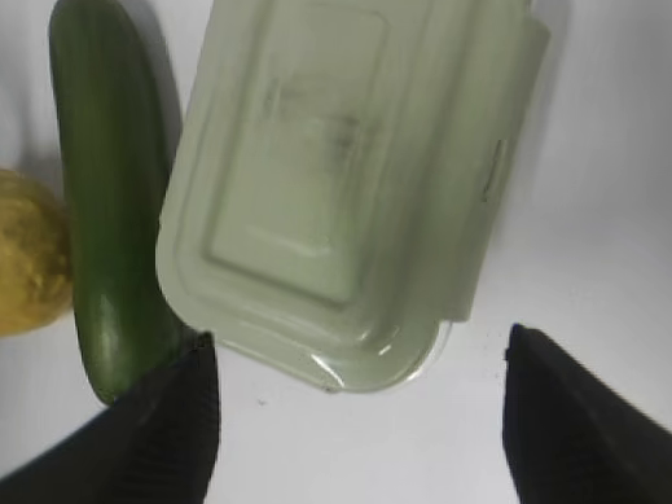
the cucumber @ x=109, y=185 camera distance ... 26.2cm
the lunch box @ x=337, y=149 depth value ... 18.9cm
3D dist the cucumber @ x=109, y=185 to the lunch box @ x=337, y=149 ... 11.7cm
